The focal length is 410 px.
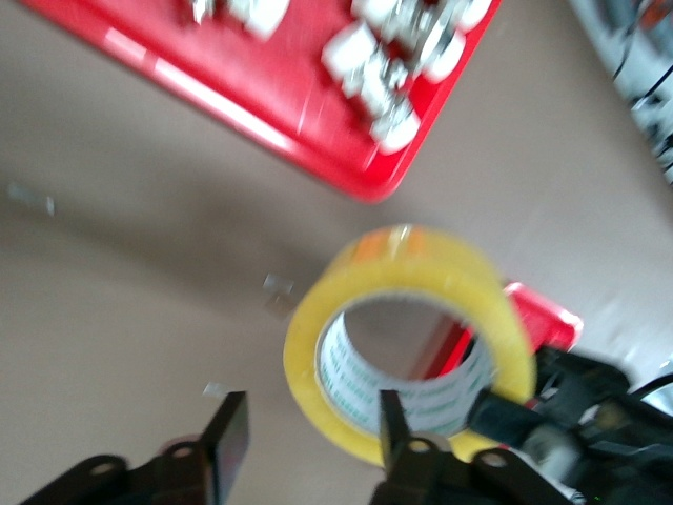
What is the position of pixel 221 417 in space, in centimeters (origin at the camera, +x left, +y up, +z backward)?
(4.0, -5.4, -13.7)

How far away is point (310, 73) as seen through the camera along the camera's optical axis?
34.9 cm

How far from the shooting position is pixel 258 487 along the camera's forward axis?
508mm

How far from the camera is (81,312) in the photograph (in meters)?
0.34

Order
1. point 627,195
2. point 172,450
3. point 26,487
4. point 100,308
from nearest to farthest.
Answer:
point 172,450, point 100,308, point 26,487, point 627,195

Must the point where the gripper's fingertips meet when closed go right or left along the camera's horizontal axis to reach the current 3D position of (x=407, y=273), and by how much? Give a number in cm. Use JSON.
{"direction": "right", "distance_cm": 4.7}

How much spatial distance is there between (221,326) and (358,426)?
0.612ft

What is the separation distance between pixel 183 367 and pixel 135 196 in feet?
0.57

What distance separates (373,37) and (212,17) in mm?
131

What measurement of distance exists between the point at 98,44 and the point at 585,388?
1.363ft

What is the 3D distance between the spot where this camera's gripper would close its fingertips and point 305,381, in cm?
10.1

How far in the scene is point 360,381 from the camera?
12.81 inches

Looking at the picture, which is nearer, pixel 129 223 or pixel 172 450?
pixel 172 450

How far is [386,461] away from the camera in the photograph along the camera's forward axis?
125mm

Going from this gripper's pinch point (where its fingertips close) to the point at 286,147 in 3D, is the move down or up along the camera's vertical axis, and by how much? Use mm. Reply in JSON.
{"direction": "up", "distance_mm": 155}

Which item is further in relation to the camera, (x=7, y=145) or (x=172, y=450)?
(x=7, y=145)

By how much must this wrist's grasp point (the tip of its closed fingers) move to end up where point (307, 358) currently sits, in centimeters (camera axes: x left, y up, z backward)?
(1.0, -0.1, -9.1)

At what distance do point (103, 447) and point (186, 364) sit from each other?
0.11 meters

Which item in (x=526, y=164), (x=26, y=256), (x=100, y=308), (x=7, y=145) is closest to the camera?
(x=7, y=145)

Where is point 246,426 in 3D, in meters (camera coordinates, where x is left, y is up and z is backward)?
(0.036, -0.066, -0.157)

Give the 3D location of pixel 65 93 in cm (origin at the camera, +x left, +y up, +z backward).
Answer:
(19.0, 11.4, -28.0)

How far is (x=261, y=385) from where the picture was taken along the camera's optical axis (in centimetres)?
45.2

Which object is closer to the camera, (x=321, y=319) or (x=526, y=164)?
(x=321, y=319)

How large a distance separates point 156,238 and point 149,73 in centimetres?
12.9

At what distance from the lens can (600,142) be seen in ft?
1.86

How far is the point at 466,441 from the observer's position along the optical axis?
266 millimetres

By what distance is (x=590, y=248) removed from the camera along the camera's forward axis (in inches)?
25.85
